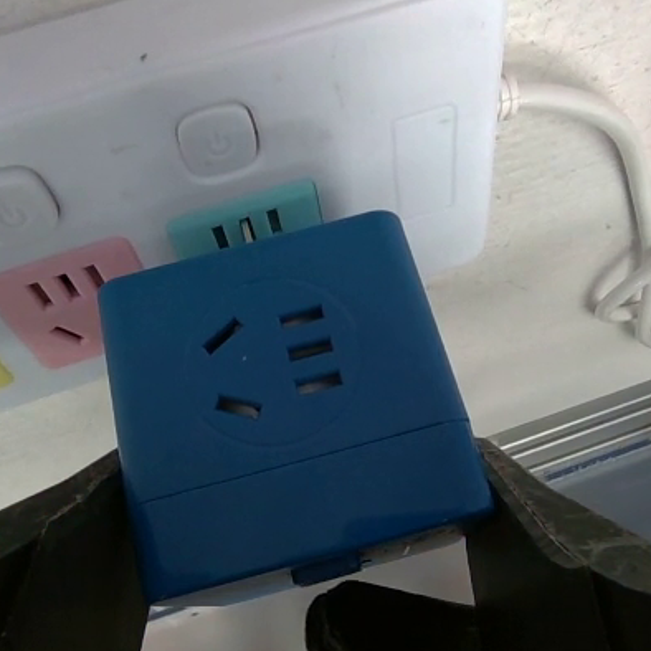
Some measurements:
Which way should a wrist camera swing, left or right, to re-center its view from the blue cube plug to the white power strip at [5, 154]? Left
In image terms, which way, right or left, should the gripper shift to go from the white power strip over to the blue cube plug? Right
